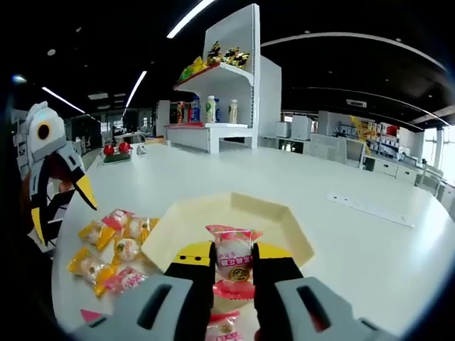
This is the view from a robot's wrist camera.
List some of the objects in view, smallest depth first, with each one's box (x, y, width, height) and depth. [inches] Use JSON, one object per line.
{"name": "yellow snack bag", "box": [112, 235, 31, 30], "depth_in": 5.2}
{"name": "yellow snack bag", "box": [123, 217, 36, 28], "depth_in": 6.8}
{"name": "beige octagonal tray", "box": [142, 193, 172, 118], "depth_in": 8.4}
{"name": "red ball", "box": [103, 145, 11, 11], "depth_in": 22.4}
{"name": "red ball", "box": [119, 142, 12, 11], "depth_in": 24.4}
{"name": "yellow wrapped snack", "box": [192, 56, 14, 18], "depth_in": 34.3}
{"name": "white display shelf", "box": [173, 63, 80, 31], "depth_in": 38.2}
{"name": "white office chair", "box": [338, 138, 28, 30], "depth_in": 57.8}
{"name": "white office chair", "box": [310, 134, 37, 30], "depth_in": 60.2}

